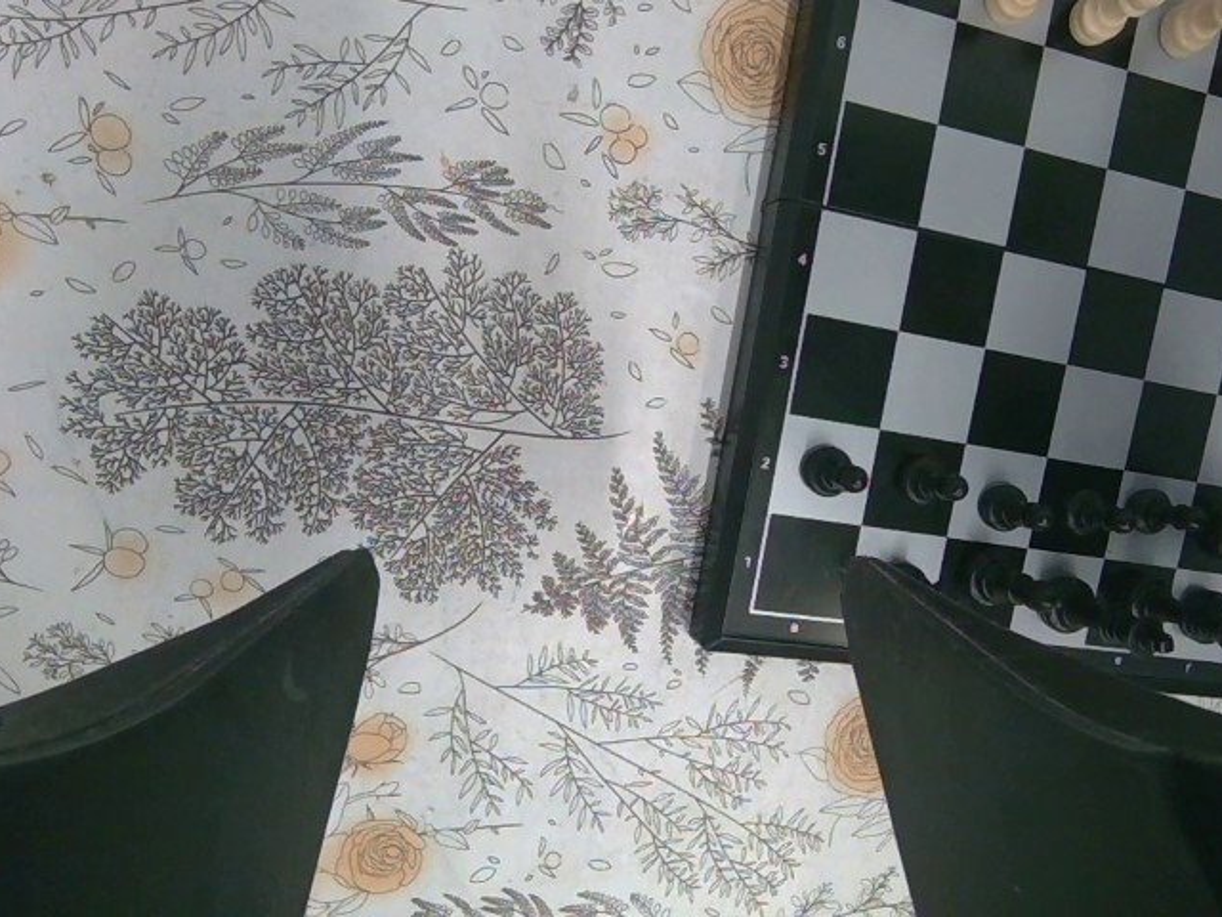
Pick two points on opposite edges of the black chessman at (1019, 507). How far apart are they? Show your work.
Physical size ≈ 2.2 cm
Edge pixels: (978, 507), (1047, 507)
Size in pixels = 1047 − 978 = 69 px
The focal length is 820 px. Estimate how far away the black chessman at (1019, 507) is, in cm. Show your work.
Depth = focal length × physical size / size in pixels = 820 × 2.2 / 69 = 26.1 cm
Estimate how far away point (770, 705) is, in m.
0.28
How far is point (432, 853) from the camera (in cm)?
26.7
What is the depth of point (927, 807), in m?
0.11
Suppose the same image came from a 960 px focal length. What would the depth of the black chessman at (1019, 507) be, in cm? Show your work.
Depth = focal length × physical size / size in pixels = 960 × 2.2 / 69 = 30.6 cm
